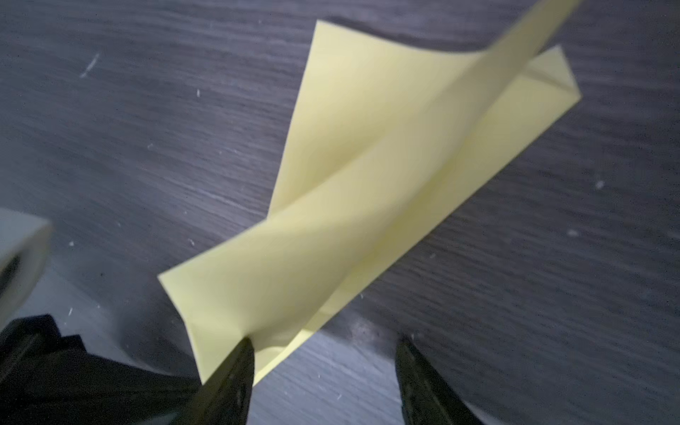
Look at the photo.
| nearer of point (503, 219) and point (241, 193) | point (503, 219) |
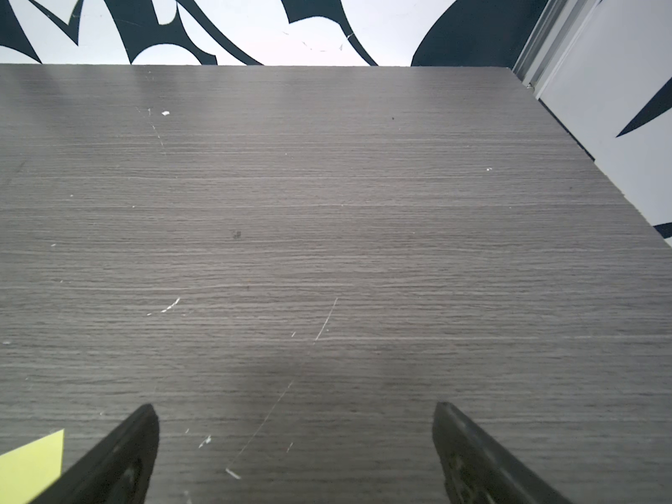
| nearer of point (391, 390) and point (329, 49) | point (391, 390) |
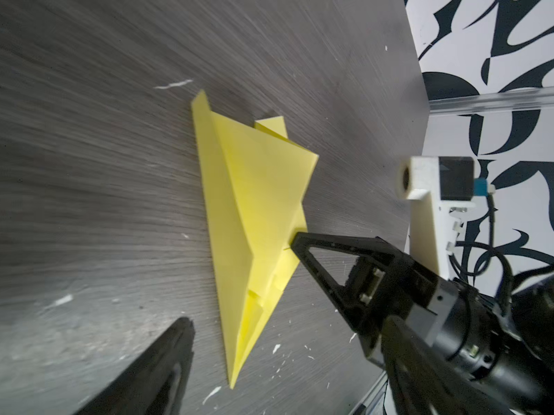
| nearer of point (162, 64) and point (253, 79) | point (162, 64) |
